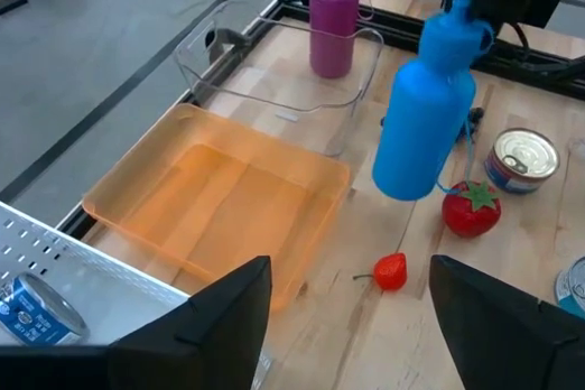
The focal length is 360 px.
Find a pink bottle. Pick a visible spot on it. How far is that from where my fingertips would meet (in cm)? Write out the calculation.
Where the fingertips would meet: pixel (353, 268), depth ~ 11.0 cm
Pink bottle: pixel (335, 29), depth ~ 53.3 cm
Ahead = object depth - fingertip depth = 53.3 - 11.0 = 42.3 cm
Right of the fingertips ~ 1.3 cm
Down from the fingertips ~ -27.8 cm
Distance = sqrt(ahead**2 + right**2 + down**2) = sqrt(42.3**2 + 1.3**2 + (-27.8)**2) = 50.6 cm
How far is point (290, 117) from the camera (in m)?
0.561
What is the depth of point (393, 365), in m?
0.373
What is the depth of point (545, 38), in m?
0.670
